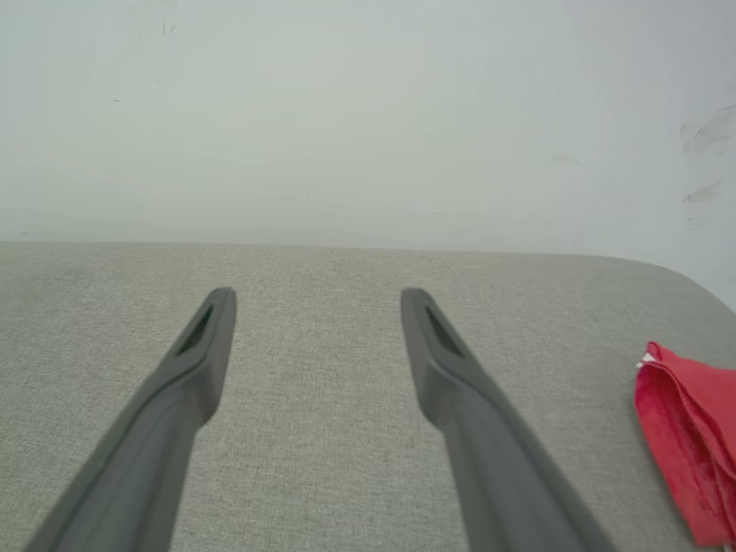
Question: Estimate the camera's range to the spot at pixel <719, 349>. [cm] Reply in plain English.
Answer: Seen from the camera, the spot at pixel <719, 349> lies at a depth of 38.4 centimetres.

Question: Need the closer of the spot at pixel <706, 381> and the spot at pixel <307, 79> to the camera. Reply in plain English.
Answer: Depth-wise, of the spot at pixel <706, 381> and the spot at pixel <307, 79>, the nearer is the spot at pixel <706, 381>.

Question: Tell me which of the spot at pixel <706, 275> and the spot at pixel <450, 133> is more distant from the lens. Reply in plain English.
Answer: Of the spot at pixel <706, 275> and the spot at pixel <450, 133>, the more remote from the camera is the spot at pixel <706, 275>.

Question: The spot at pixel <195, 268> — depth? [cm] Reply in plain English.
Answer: The spot at pixel <195, 268> lies at roughly 46.2 centimetres from the camera.

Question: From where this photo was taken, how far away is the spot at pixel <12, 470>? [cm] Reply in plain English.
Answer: The spot at pixel <12, 470> is at a depth of 23.8 centimetres.

